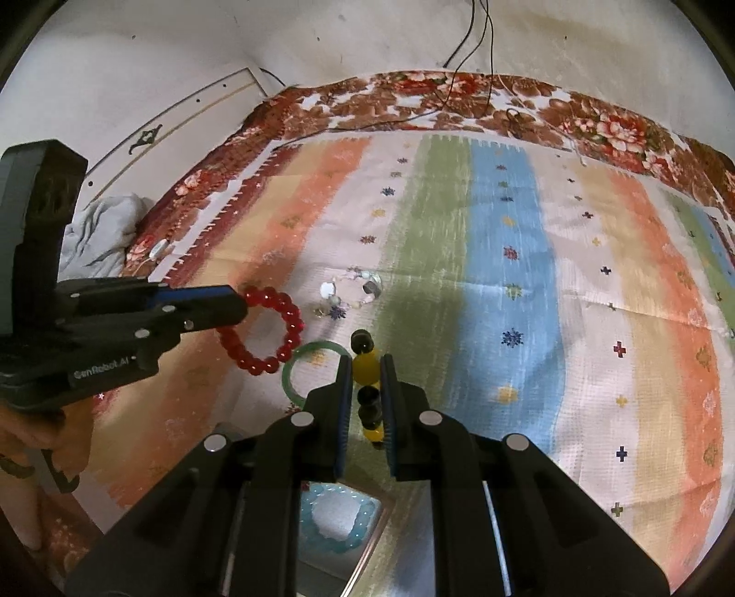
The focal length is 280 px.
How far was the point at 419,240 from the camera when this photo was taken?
36.5 cm

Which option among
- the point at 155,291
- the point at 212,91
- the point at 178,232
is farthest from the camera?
the point at 212,91

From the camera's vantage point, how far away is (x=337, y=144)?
0.595 metres

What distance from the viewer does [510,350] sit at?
25.2 centimetres

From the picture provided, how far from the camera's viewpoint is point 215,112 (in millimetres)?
778

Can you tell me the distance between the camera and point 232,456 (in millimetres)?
61

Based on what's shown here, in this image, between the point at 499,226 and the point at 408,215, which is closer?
the point at 499,226

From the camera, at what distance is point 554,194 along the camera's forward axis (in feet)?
1.242

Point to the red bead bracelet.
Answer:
[264, 329]

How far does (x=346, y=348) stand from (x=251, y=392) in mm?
113

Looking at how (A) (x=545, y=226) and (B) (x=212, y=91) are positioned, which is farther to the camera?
(B) (x=212, y=91)

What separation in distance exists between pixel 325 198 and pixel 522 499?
479 millimetres

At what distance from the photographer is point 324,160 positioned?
55.2 cm

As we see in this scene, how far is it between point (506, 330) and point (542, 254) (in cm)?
12.9

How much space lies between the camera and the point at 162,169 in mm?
665

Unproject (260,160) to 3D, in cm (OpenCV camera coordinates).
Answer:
(-27.7, -35.3, 63.1)

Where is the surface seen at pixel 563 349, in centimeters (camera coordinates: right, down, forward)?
(20.0, 5.3, 23.5)

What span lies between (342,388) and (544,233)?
0.368 meters
